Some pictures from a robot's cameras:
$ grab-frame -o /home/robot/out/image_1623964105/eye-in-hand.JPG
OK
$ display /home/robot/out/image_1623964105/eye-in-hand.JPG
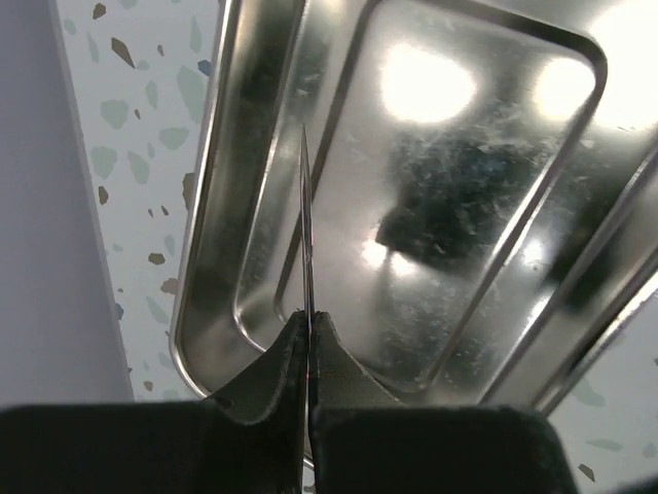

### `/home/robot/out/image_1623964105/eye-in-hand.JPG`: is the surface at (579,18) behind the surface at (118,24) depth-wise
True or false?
False

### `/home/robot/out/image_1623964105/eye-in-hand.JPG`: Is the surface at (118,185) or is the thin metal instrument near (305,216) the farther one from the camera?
The surface at (118,185) is deeper.

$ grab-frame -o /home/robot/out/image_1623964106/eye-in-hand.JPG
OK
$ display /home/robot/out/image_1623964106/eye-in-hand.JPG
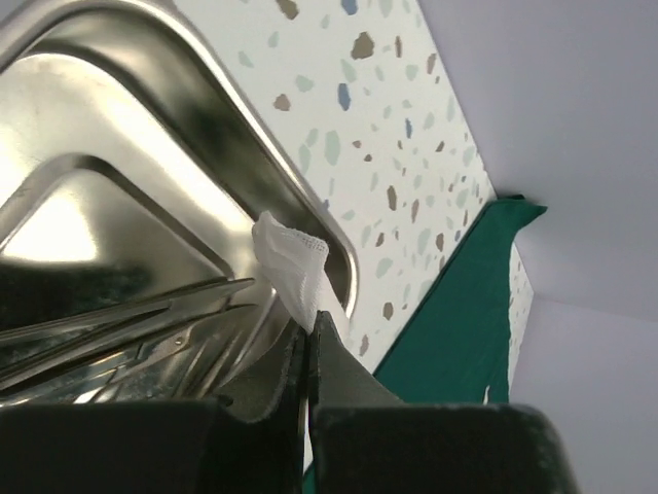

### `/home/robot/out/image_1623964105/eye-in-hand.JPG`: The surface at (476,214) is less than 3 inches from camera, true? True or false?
False

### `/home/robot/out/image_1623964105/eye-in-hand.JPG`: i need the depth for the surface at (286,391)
About 3.1 inches from the camera.

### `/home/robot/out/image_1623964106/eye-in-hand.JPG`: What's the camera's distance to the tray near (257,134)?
It's roughly 5.3 inches from the lens.

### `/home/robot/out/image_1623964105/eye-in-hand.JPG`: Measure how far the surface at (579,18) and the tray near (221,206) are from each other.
Straight line: 6.2 inches.

